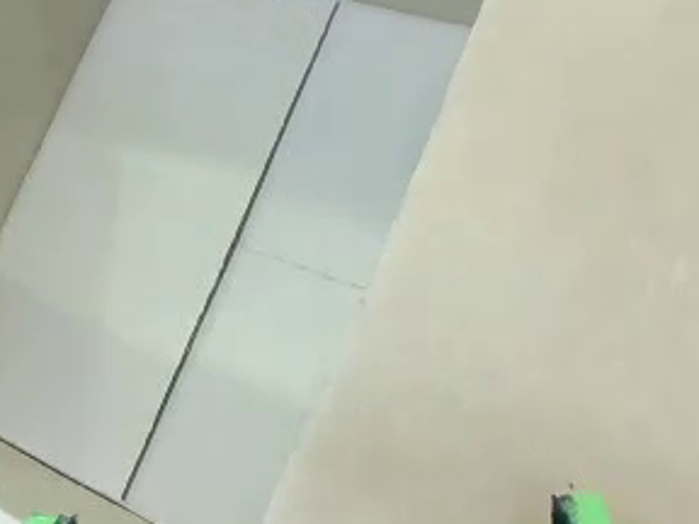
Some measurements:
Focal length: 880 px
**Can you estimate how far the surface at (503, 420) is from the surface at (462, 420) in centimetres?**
1.0 cm

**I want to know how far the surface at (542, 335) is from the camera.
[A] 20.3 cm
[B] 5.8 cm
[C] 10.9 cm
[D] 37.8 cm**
A

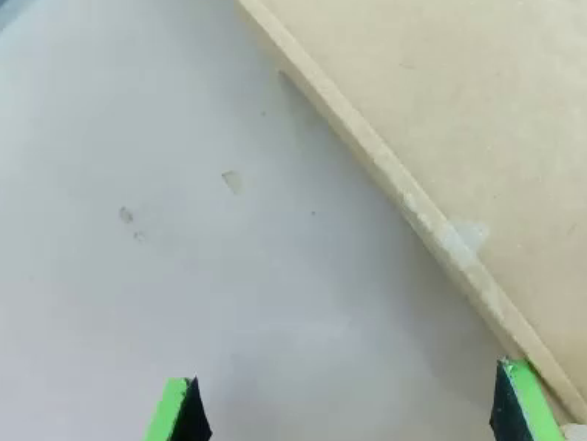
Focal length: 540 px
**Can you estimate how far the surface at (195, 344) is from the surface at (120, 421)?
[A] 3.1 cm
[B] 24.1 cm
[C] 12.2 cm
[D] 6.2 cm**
D

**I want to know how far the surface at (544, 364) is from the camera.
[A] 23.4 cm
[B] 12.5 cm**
B

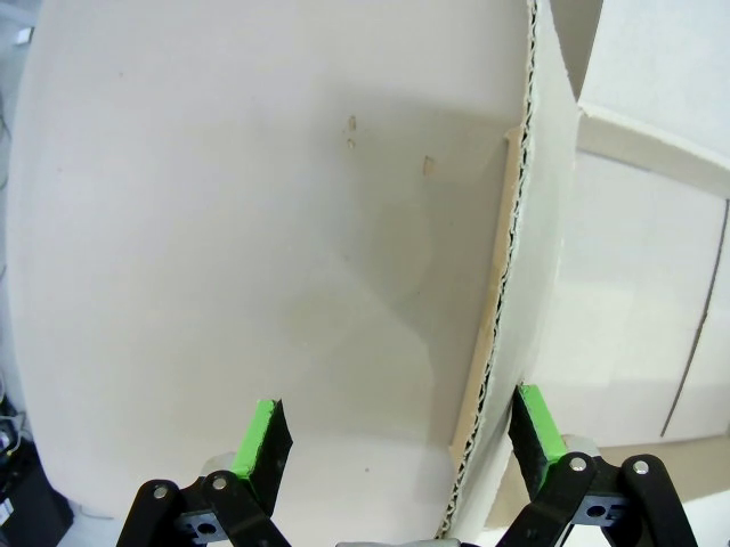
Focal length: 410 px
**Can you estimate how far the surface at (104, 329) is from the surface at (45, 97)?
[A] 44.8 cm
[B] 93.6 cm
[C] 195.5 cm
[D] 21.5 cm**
D

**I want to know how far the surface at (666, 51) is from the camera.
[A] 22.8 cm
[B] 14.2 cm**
B

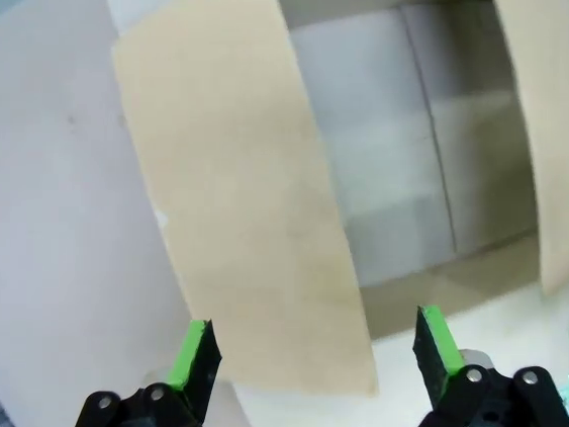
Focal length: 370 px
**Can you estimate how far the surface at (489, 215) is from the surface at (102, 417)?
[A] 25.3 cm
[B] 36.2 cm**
B

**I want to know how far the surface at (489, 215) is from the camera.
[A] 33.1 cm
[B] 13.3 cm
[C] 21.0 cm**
A

